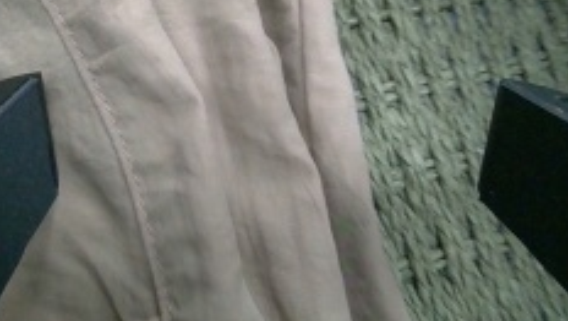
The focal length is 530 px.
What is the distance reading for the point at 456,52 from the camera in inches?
6.53

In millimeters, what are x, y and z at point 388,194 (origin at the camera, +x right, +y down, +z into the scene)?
(29, 9, 156)

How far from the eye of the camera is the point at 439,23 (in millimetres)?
167

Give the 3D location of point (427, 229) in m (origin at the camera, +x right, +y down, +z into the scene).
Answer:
(0.041, 0.019, 0.160)

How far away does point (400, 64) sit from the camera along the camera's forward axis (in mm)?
162

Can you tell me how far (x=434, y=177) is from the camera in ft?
0.529

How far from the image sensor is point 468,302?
15.9 centimetres

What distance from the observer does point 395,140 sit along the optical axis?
159 mm

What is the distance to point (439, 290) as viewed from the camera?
157 mm

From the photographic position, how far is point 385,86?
161mm

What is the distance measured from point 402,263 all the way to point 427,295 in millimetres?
11

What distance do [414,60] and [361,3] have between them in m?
0.024

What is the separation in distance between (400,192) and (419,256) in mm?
18

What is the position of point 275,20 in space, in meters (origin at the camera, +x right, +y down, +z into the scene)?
(-0.002, -0.037, 0.137)

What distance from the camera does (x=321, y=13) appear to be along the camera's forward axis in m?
0.138
